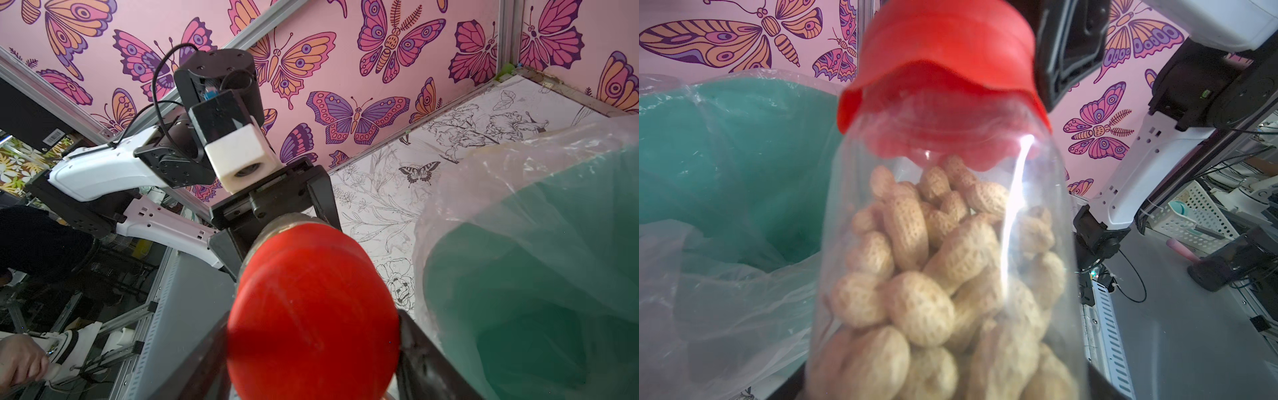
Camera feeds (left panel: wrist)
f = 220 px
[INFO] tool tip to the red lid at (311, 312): 24 mm.
